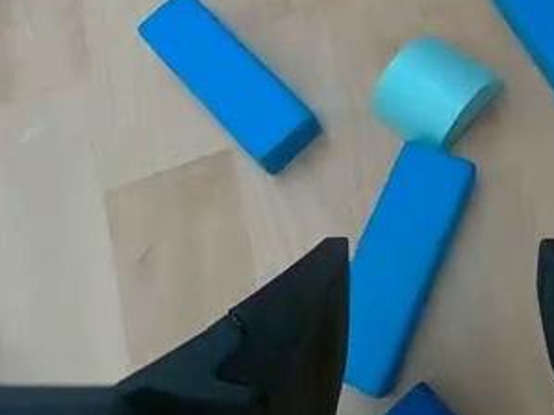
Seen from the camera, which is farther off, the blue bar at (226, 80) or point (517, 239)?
blue bar at (226, 80)

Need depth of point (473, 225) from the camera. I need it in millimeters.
186

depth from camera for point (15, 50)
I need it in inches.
10.3

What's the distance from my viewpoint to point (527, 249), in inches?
7.0

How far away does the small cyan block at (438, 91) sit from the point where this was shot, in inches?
7.2

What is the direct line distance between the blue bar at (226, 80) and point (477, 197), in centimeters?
9.4

